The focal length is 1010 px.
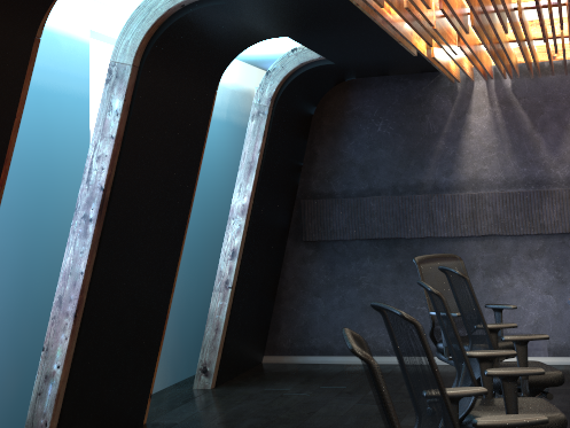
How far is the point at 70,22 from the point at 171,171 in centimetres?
170

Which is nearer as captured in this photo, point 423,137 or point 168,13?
point 168,13

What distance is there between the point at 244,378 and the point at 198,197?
6.41 feet

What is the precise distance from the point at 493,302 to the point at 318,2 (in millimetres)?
5194

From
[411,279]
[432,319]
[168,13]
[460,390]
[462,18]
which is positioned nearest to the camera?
[460,390]

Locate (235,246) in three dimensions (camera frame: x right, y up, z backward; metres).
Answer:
(-0.48, -0.30, -10.13)

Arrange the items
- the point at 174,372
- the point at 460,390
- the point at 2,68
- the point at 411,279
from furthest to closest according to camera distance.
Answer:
the point at 411,279, the point at 174,372, the point at 2,68, the point at 460,390

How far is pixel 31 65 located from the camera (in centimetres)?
561

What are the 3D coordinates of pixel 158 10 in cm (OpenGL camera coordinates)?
(-86, 137, -678)

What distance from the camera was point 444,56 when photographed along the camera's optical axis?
970 cm

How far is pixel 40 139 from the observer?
7991mm

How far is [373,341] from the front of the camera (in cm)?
1146

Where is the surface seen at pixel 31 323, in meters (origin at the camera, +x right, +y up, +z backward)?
(-1.91, -0.80, -7.87)

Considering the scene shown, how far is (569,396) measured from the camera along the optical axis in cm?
923

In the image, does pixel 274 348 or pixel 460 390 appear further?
pixel 274 348

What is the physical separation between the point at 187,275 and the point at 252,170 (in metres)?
1.57

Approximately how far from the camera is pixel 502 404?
229 inches

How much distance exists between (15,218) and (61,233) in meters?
0.73

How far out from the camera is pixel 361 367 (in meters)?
11.2

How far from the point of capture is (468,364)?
17.9ft

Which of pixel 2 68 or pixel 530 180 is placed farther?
pixel 530 180

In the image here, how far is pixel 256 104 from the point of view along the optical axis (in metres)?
10.1

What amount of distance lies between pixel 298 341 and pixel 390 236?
154 cm
